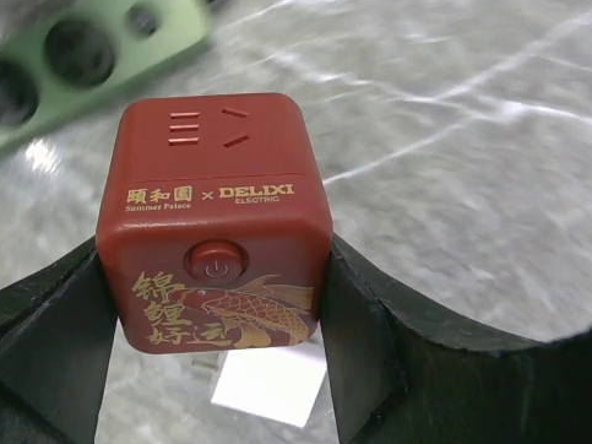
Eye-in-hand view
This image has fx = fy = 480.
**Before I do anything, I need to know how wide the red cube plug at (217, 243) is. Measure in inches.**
around 2.1 in

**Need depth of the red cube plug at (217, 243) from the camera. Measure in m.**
around 0.111 m

